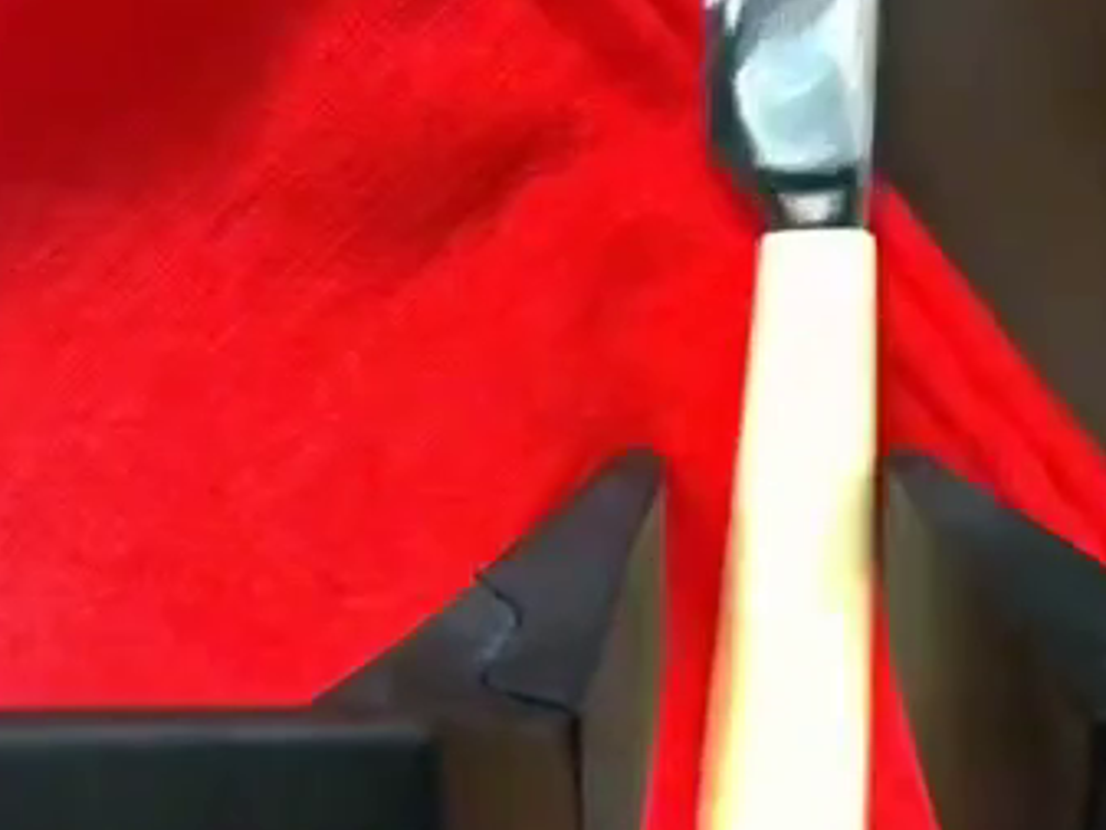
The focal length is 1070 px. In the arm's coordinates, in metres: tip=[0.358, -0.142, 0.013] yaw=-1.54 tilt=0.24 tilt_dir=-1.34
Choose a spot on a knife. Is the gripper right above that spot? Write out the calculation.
Knife: at (799, 346)
Where the gripper would land: (784, 505)
Gap right in the picture ~ 0.001 m
Gap up in the picture ~ 0.018 m
Picture right, in the arm's axes = (cos(yaw), sin(yaw)) = (cos(-1.54), sin(-1.54)) = (0.031, -1.000)
Picture up, in the arm's axes = (-sin(yaw), cos(yaw)) = (1.000, 0.031)
Move = gap right * picture right + gap up * picture up = 0.001 * (0.031, -1.000) + 0.018 * (1.000, 0.031) = (0.018, 0.000) m
Goal = tip + move = (0.358, -0.142) + (0.018, 0.000) = (0.376, -0.142) m
Distance to move = sqrt(0.018**2 + 0.000**2) = 0.018 m
Lined up (within 0.02 m)? 0.018 < 0.02, so yes
